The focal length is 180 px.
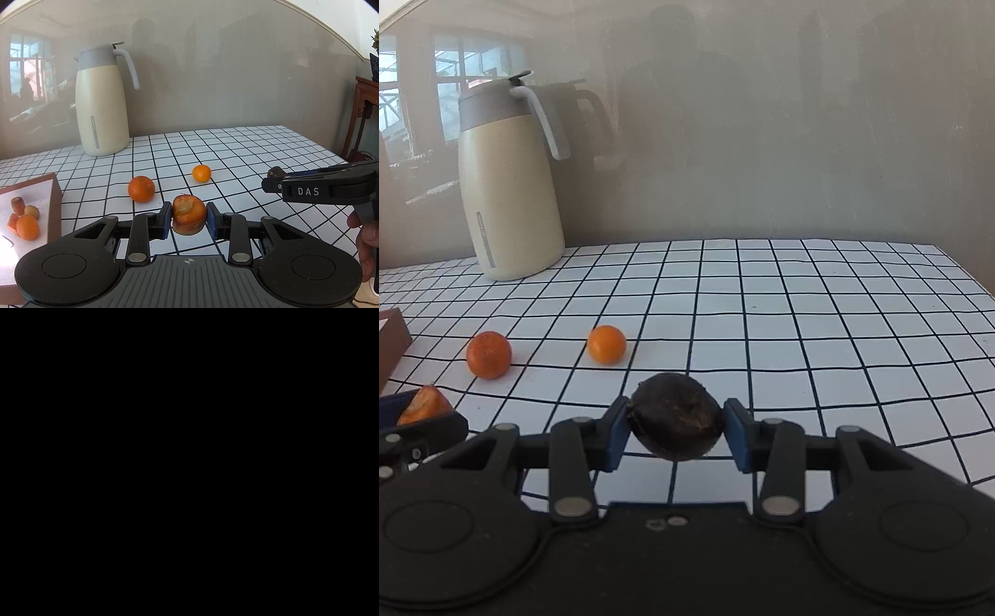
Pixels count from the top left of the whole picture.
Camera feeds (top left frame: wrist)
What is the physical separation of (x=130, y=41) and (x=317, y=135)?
0.934 m

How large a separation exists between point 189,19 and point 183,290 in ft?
1.926

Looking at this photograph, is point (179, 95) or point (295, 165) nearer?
point (295, 165)

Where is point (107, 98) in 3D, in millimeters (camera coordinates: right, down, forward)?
(-182, -145, 344)

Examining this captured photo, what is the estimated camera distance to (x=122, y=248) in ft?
0.590

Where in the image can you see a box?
[55, 204]

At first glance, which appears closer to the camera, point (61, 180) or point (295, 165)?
point (61, 180)

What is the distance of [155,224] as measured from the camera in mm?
102

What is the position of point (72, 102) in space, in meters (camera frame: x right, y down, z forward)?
(-0.349, -0.182, 0.422)

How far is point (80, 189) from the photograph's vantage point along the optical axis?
279mm

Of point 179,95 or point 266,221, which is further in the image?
point 179,95

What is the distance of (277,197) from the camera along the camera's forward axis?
26.7 cm

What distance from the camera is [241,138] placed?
494 millimetres

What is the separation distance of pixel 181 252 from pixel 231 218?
0.118 meters

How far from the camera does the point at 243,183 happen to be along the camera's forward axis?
0.304 meters

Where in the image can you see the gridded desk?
(249, 151)

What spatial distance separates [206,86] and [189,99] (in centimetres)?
6.8

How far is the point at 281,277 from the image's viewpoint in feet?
0.148

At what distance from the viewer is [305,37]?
49.3cm
